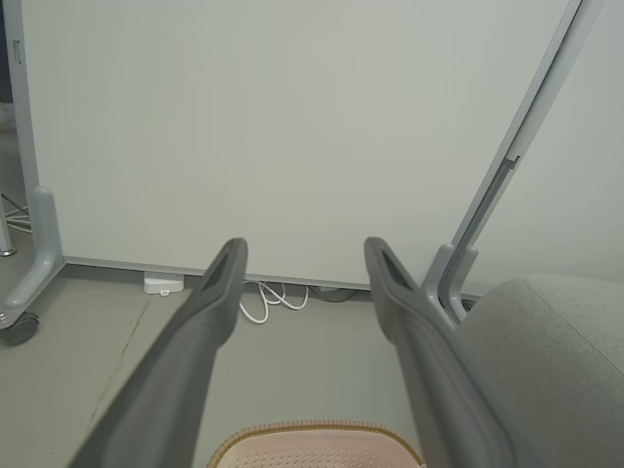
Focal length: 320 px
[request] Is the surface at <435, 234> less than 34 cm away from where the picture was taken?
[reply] no
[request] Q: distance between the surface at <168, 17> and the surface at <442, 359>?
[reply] 65.2 cm
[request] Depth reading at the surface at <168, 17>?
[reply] 51.3 cm
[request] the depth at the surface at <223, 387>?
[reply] 61.7 cm
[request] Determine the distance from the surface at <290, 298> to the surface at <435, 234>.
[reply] 42.6 cm
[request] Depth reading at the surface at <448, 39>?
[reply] 58.9 cm
